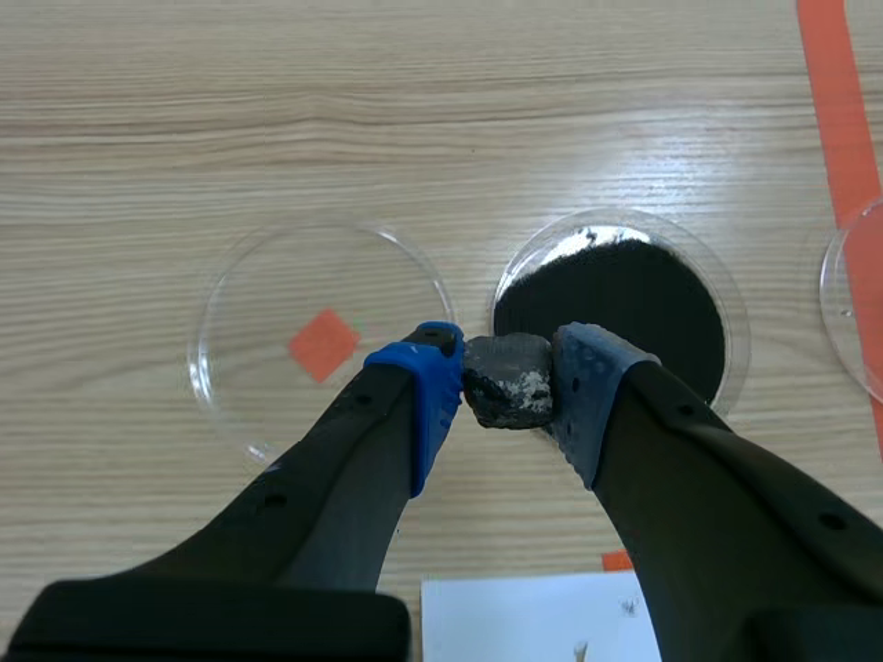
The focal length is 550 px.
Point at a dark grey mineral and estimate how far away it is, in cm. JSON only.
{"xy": [505, 388], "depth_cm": 14.9}
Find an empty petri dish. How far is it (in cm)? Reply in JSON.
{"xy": [276, 311], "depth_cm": 19.3}
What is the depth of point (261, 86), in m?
0.210
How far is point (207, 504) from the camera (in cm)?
18.0
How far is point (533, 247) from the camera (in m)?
0.200
